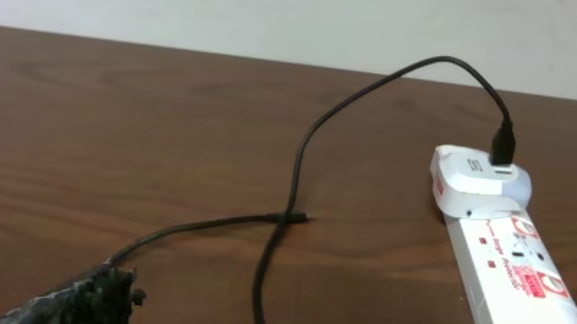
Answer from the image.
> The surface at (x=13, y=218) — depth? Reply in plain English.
Along the camera's viewing axis, the surface at (x=13, y=218) is 0.349 metres out.
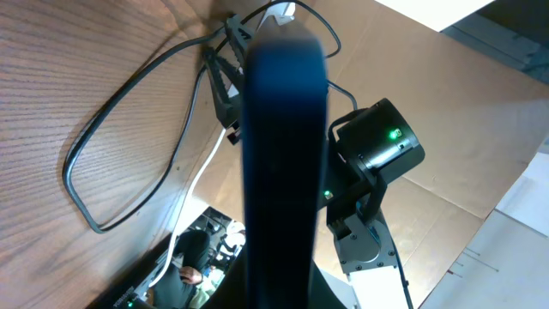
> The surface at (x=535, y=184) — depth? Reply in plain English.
Along the camera's viewing axis, the surface at (x=535, y=184) is 2.693 metres out.
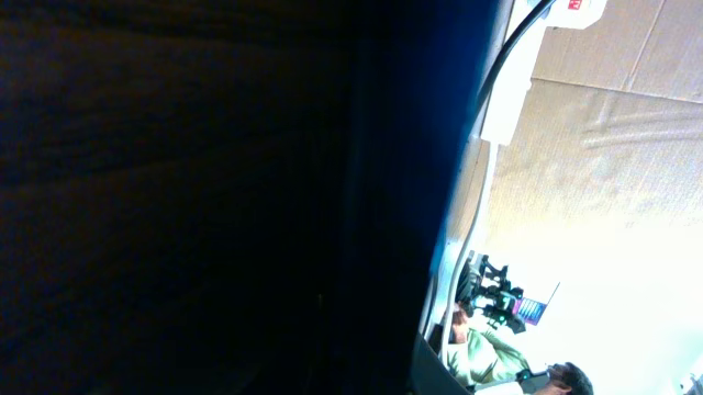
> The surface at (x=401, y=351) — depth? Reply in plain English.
Along the camera's viewing axis, the surface at (x=401, y=351) is 0.070 metres out.
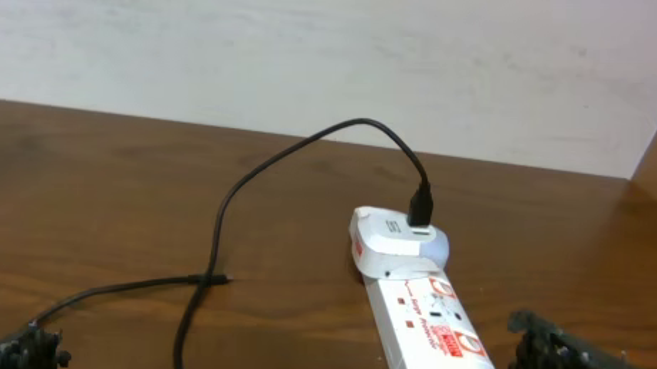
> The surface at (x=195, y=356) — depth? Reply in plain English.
Along the camera's viewing axis, the surface at (x=195, y=356) is 0.280 metres out.
